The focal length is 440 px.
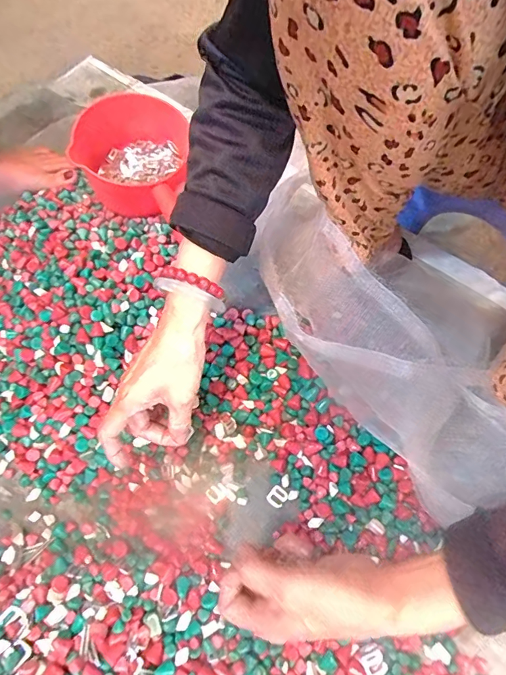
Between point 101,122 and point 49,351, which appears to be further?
point 101,122

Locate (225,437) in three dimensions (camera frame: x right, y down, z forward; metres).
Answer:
(-0.029, 0.106, 0.464)

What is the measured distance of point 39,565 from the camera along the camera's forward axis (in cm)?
42.1

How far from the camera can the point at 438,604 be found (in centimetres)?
27.0

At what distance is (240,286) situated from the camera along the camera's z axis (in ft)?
1.65

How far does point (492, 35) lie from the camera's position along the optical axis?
19.5 cm

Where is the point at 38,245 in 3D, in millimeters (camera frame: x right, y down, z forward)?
(-269, -115, 547)

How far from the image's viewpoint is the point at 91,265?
52.0 cm

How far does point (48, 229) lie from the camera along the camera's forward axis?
1.833 feet

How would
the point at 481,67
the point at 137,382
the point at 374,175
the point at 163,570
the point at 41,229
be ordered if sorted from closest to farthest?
the point at 481,67 < the point at 374,175 < the point at 137,382 < the point at 163,570 < the point at 41,229

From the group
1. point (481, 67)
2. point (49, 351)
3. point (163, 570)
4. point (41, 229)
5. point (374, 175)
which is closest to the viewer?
point (481, 67)

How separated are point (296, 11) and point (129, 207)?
1.375 ft

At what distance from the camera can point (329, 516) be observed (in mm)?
424

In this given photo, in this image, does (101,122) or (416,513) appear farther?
(101,122)

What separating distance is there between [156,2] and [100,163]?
28.28 inches

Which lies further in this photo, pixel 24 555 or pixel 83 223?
pixel 83 223

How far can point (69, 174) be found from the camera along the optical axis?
2.010 ft

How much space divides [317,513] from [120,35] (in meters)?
1.11

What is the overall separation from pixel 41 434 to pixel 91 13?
104.8 cm

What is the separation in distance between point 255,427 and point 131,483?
5.53 inches

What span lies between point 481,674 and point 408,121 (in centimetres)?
44.0

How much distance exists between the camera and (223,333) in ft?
1.62

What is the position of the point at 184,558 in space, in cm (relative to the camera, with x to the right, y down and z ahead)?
(-6.4, 20.8, 41.1)
